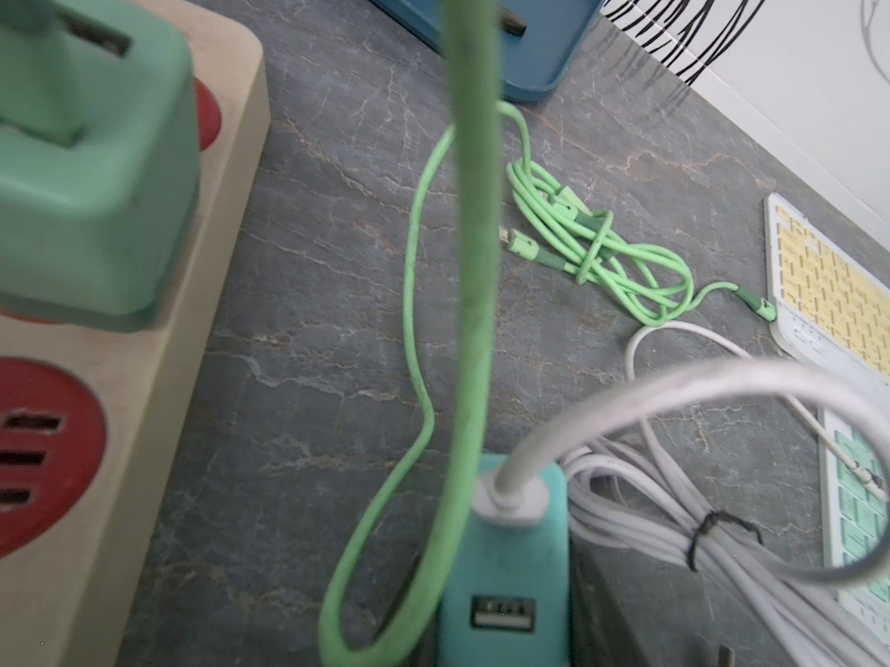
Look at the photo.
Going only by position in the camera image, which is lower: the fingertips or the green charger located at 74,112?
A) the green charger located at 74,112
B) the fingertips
B
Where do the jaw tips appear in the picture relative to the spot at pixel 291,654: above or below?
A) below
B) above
B
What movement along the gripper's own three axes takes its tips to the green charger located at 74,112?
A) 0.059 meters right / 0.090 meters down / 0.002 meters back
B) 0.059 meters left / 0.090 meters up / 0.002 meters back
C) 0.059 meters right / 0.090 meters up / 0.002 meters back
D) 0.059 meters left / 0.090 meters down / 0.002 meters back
B
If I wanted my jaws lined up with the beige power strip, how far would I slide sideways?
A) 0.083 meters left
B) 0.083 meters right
A
